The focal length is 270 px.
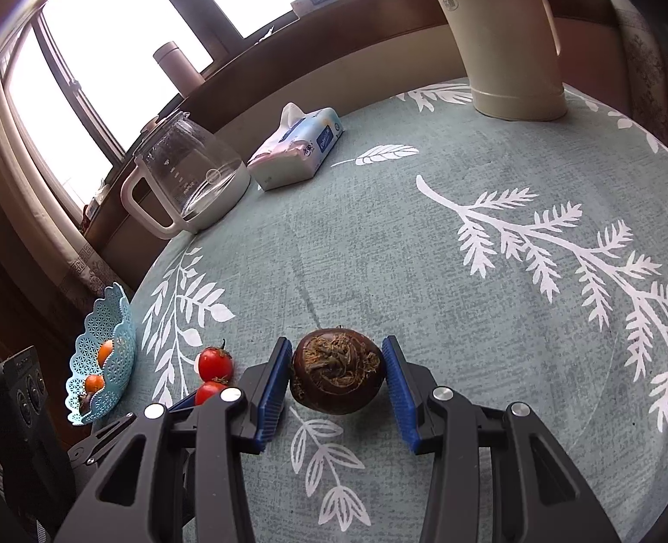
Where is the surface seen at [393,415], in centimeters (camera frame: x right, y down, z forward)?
(2.8, 6.7, 11.0)

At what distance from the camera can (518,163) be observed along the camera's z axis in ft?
0.53

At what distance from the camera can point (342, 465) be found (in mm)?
104

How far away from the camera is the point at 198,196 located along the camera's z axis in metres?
0.38

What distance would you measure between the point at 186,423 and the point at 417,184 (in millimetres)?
211

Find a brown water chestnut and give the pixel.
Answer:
[337, 371]

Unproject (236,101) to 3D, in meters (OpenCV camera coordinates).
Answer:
(-0.209, -0.364, 0.460)

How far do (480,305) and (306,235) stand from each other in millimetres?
153

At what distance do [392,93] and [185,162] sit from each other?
1.305ft

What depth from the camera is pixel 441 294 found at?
136 millimetres

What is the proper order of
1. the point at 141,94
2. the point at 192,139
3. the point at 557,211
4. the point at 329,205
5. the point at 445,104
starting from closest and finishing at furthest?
the point at 557,211 < the point at 329,205 < the point at 445,104 < the point at 192,139 < the point at 141,94

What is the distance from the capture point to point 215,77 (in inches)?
16.30

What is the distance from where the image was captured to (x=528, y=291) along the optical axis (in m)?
0.11

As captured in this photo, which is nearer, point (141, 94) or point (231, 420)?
point (231, 420)

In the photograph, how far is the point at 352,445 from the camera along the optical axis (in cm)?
10.8

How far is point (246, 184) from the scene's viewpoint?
1.378 feet

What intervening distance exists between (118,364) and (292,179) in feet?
1.01

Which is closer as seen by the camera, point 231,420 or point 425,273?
point 231,420
